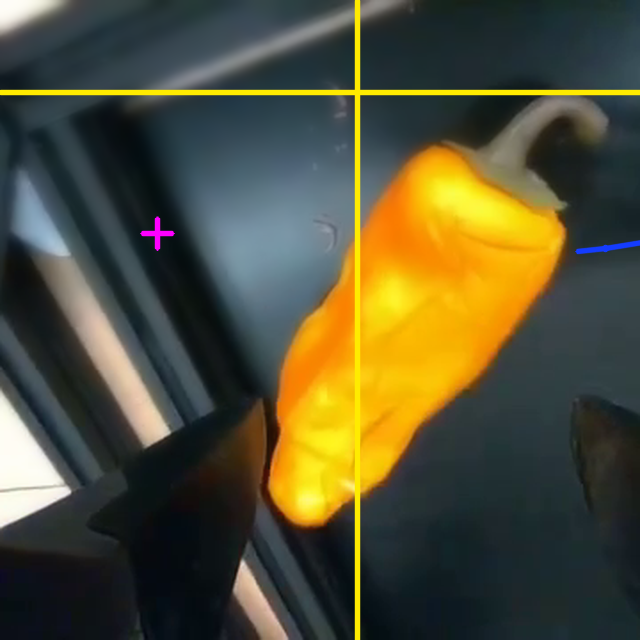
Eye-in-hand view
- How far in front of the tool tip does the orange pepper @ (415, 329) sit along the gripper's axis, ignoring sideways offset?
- 0.3 in
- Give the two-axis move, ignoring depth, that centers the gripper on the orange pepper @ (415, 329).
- 0.1 in to the left; 0.6 in up
